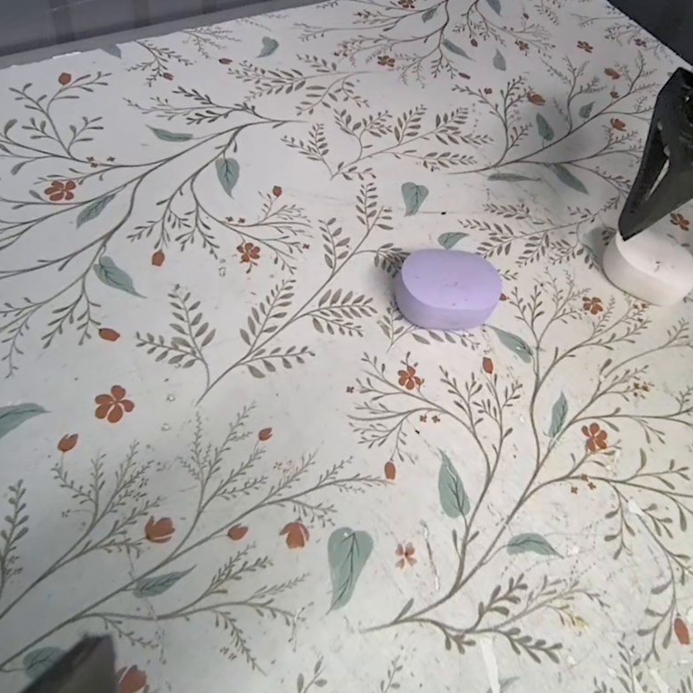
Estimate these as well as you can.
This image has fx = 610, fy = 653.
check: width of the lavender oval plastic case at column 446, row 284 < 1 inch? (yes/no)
no
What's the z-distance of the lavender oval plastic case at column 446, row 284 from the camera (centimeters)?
about 33.4 centimeters
